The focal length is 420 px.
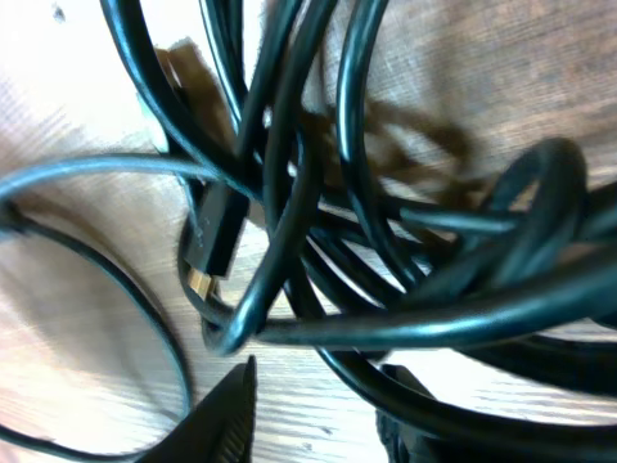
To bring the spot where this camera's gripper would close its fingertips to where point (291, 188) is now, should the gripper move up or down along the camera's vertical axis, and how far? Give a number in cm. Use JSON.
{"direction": "up", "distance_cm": 4.5}

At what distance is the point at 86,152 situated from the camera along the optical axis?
167mm

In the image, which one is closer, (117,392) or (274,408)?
(274,408)

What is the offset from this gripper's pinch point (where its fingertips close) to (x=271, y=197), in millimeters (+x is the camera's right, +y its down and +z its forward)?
(-12, -43, 4)

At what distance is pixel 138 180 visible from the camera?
15.7cm

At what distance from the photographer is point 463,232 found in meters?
0.088

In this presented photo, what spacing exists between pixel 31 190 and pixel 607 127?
0.745 ft

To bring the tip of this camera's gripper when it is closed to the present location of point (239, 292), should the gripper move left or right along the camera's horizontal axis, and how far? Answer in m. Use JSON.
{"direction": "left", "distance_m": 0.028}

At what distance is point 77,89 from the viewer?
154 mm

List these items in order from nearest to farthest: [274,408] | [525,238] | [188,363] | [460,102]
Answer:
[525,238] < [460,102] < [274,408] < [188,363]

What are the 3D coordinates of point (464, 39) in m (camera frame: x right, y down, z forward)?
(0.032, -0.040, 0.084)

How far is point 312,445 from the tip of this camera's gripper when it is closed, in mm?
92

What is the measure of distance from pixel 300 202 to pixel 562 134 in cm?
5.5

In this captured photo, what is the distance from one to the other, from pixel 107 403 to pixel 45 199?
5.49 inches

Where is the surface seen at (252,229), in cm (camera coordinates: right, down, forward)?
(-1.8, -0.1, 13.8)

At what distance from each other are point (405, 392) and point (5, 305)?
305mm

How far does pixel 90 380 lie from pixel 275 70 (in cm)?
24.5

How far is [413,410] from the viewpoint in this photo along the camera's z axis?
7.0 centimetres

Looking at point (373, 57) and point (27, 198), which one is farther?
point (27, 198)

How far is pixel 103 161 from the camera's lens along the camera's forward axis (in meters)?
0.161

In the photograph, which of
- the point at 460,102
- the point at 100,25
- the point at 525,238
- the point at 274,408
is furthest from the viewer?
the point at 274,408

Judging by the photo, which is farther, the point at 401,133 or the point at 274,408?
the point at 274,408

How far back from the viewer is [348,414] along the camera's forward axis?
151mm

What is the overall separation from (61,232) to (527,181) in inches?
7.97

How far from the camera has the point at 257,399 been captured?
0.580 ft

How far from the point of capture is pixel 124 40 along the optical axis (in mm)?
85

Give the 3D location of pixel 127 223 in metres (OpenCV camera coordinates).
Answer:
(-0.073, -0.003, 0.172)
